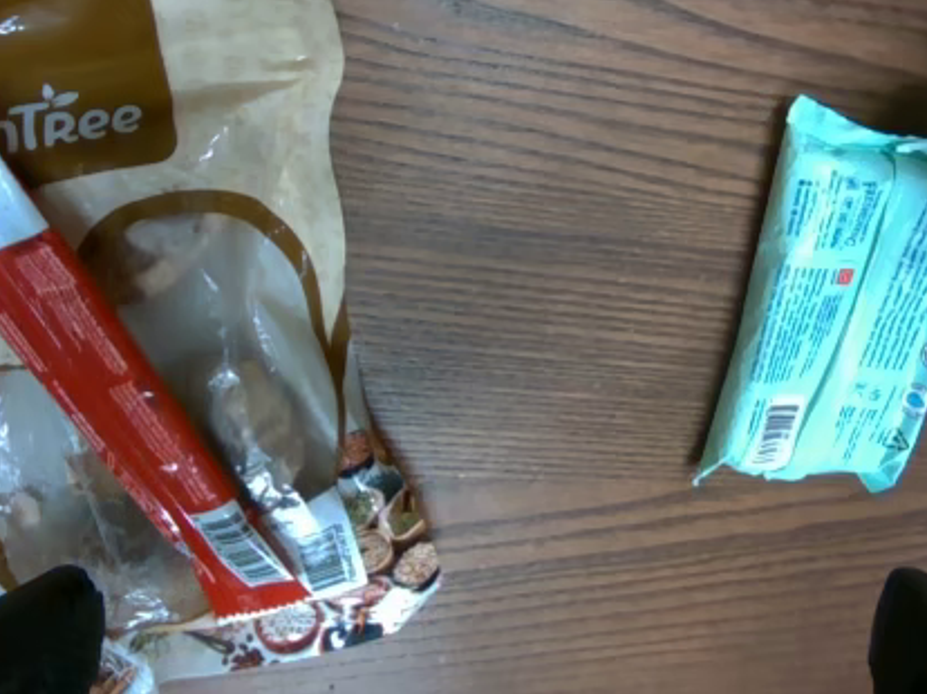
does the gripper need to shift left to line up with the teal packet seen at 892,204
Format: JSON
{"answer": false}
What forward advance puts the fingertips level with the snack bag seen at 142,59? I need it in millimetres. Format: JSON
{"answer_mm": 121}
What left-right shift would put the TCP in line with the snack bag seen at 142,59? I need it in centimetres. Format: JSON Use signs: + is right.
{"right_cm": -8}
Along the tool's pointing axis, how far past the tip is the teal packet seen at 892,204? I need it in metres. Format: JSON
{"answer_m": 0.14}
